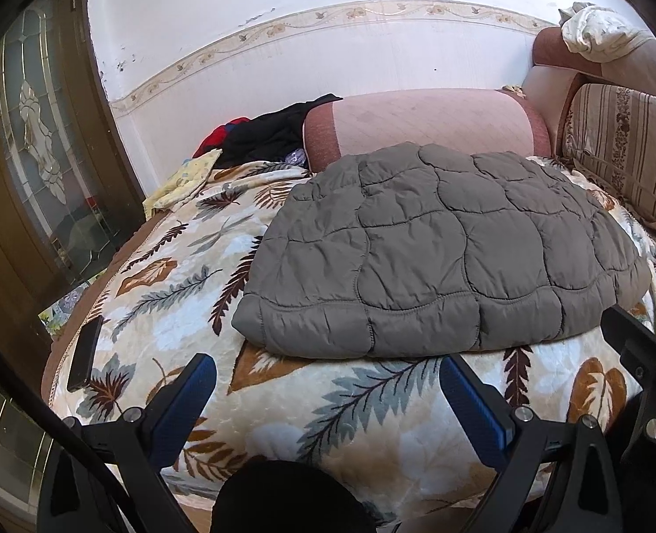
dist the pink bolster near (423, 120) to the yellow cloth near (185, 181)?
Options: 36.0 cm | 16.6 cm | 78.0 cm
78.0 cm
dist the grey quilted jacket near (441, 252) to the point at (413, 456)?
Options: 35.2 cm | 18.1 cm
18.1 cm
dist the point at (447, 206) to the leaf-patterned bed cover near (163, 287)?
Options: 47.6 cm | 23.4 cm
47.6 cm
